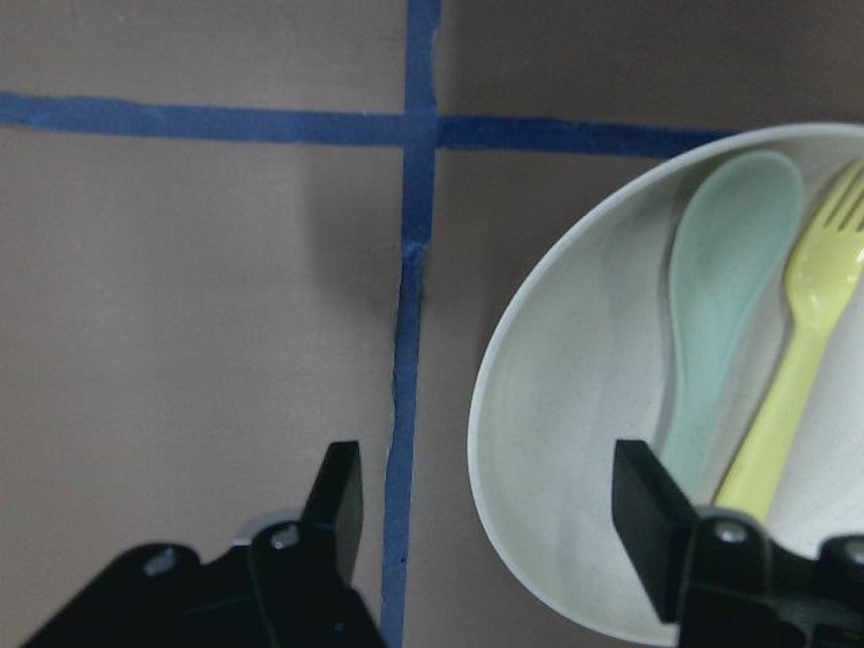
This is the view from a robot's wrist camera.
> find the forward offset of the plate near x=574, y=378 from the fingertips along the approach axis
A rough figure will do.
0.08m.
> For a straight-on approach to the plate near x=574, y=378, what lateral and vertical repositioning does the gripper need first? A rough figure will do.
0.04m right, then 0.00m up.
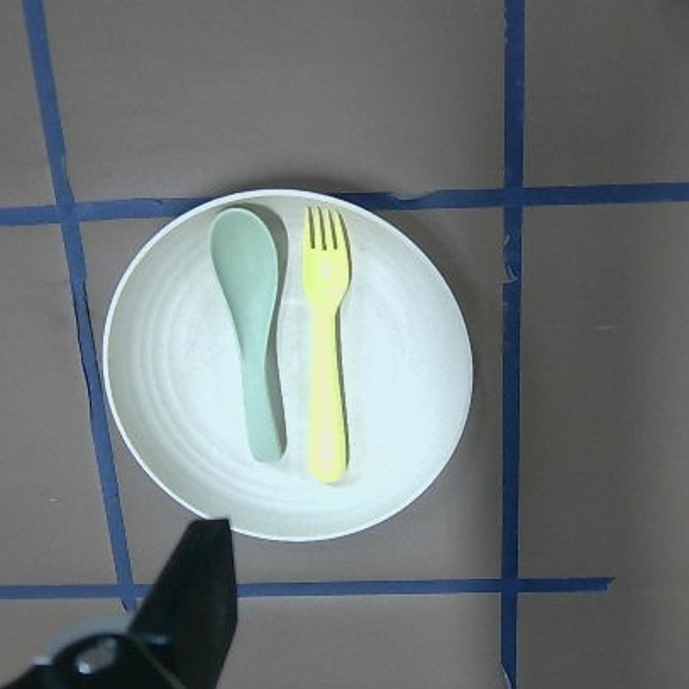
> find the forward offset of the plate near x=171, y=373 from the fingertips along the approach axis
A rough figure will do.
0.29m.
